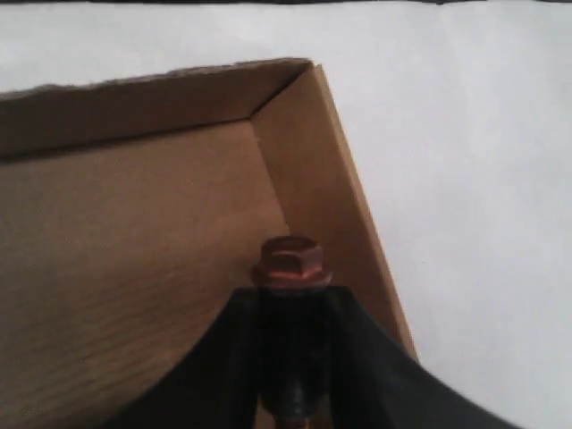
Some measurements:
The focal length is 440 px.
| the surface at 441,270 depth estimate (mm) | 245 |
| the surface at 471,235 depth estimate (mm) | 261 |
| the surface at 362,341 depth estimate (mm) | 86 |
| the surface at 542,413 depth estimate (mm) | 261 |
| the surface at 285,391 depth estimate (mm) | 104 |
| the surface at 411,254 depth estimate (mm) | 238 |
